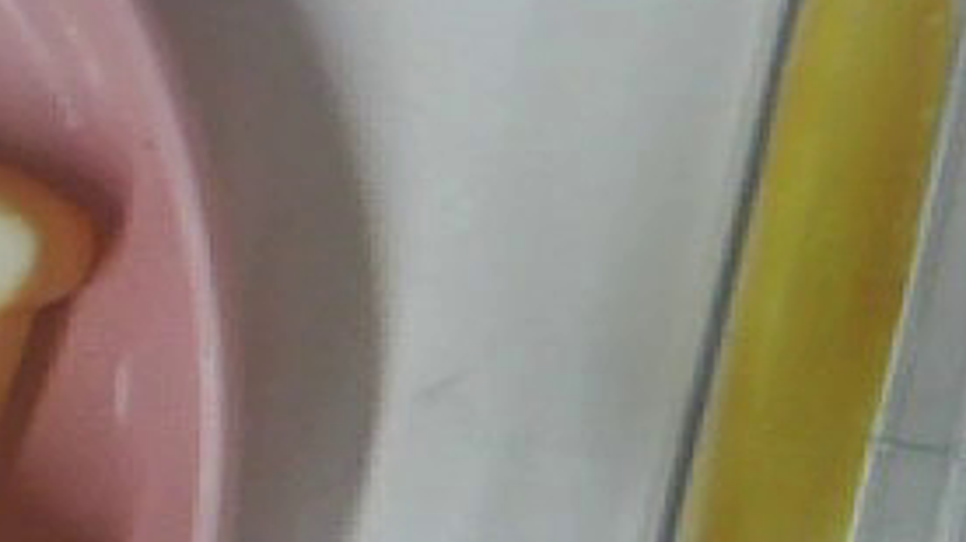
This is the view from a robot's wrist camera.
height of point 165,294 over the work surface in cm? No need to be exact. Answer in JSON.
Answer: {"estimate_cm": 2}
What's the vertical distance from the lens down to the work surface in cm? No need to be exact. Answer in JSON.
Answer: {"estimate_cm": 23}
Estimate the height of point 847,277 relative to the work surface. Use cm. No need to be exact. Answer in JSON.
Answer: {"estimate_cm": 2}
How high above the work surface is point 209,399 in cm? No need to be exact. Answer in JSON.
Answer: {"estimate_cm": 3}
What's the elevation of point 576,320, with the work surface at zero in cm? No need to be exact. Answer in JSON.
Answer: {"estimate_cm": 0}
